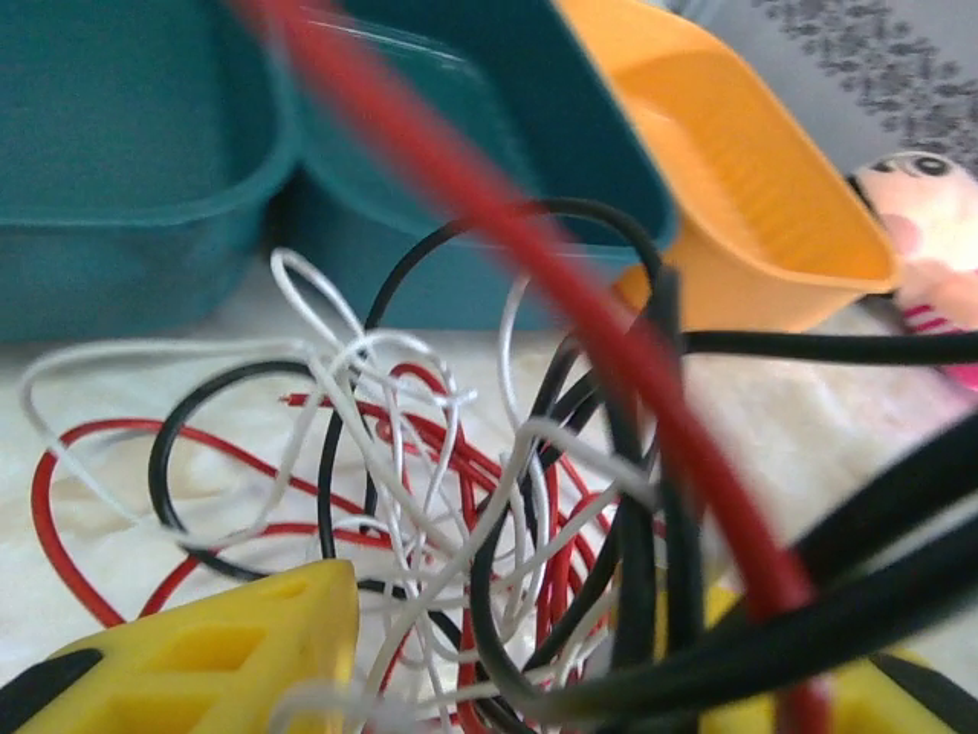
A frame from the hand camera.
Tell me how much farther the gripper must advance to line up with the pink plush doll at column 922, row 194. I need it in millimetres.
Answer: 304 millimetres
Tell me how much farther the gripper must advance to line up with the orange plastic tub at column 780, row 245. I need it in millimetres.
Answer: 306 millimetres
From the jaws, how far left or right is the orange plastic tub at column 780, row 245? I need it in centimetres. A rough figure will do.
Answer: 19 centimetres right
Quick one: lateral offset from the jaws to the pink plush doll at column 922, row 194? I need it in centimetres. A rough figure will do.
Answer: 27 centimetres right
